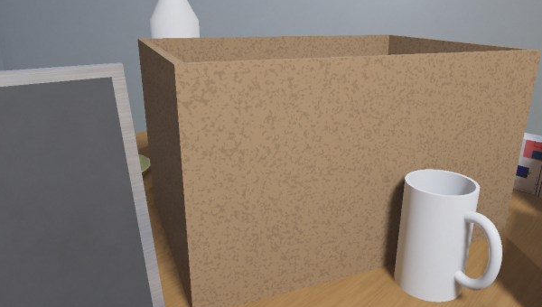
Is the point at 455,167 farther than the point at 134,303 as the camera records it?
Yes

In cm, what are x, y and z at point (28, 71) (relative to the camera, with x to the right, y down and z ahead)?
(-14.7, -5.0, 26.6)

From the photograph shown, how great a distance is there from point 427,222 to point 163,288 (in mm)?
257

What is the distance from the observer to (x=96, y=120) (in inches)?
11.46

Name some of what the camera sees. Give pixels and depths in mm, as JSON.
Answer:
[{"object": "mug", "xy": [441, 236], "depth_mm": 371}]

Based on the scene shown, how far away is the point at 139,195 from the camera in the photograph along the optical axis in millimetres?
314

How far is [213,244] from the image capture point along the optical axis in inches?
14.26

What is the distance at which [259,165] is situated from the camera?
0.356m

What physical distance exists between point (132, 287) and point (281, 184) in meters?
0.142

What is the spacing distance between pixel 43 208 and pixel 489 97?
410mm

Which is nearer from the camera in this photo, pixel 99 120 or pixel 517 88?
pixel 99 120

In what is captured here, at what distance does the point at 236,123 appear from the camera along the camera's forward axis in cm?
33.6

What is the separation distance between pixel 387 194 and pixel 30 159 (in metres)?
0.306

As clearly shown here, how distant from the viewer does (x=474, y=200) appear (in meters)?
0.367

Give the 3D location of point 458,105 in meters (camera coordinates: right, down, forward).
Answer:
(0.187, -0.048, 0.418)

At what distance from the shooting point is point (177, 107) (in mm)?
316

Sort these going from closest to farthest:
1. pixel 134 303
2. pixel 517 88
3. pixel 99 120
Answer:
pixel 99 120 < pixel 134 303 < pixel 517 88

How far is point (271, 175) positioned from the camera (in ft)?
1.190
